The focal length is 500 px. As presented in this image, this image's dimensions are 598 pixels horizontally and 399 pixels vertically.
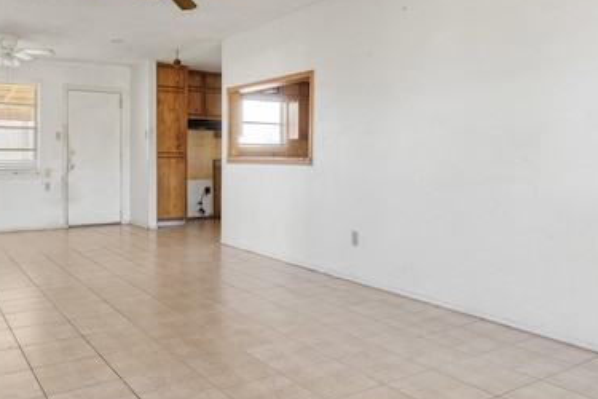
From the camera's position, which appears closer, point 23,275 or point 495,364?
point 495,364

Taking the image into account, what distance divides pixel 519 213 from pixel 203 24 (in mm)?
3856

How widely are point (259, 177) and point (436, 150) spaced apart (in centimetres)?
239

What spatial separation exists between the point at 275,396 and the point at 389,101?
270 cm

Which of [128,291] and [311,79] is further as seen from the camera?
[311,79]

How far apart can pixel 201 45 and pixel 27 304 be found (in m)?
4.19

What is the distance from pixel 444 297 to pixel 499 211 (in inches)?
31.5

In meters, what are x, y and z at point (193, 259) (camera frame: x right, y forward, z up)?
(-1.17, 5.45, -0.65)

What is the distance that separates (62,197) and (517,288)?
21.2 feet

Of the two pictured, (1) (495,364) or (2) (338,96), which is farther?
(2) (338,96)

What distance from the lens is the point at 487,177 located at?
12.1ft

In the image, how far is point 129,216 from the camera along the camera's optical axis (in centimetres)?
823

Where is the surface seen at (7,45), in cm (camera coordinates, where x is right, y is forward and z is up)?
(-360, 570, 190)

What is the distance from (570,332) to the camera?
3.34m

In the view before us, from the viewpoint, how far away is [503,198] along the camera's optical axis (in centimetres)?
360

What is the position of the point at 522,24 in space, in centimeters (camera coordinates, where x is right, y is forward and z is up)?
(143, 343, 115)

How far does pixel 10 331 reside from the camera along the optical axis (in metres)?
3.07

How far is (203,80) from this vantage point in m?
8.35

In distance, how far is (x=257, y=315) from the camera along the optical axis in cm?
362

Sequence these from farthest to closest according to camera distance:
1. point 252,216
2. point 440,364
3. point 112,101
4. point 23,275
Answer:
point 112,101
point 252,216
point 23,275
point 440,364

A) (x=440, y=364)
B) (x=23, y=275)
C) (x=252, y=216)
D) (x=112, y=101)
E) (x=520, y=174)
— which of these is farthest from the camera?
(x=112, y=101)

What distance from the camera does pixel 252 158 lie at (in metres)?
5.91

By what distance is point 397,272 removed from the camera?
4.32 metres
